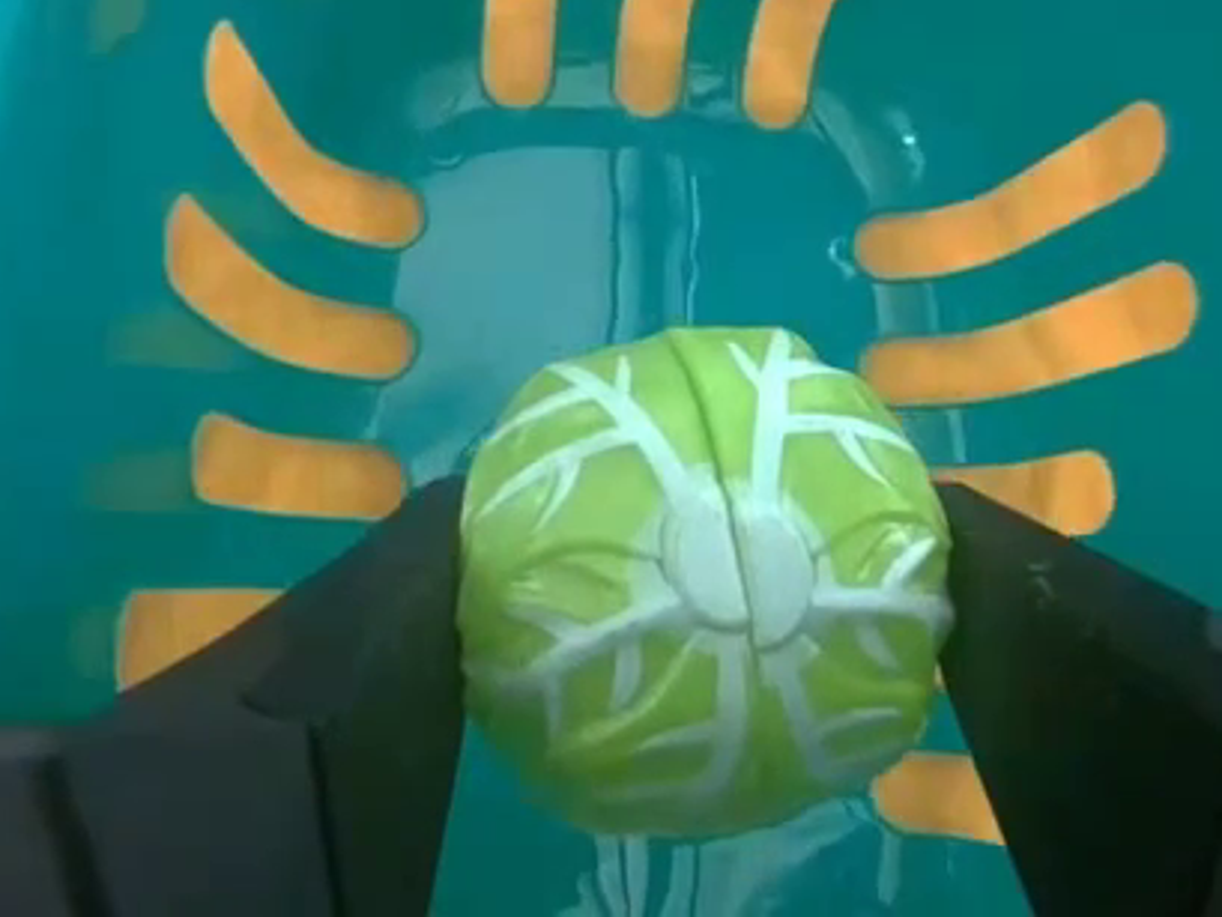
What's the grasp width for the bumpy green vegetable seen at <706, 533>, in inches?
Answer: ~1.7 inches
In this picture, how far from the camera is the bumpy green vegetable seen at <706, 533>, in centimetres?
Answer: ~8.3 centimetres
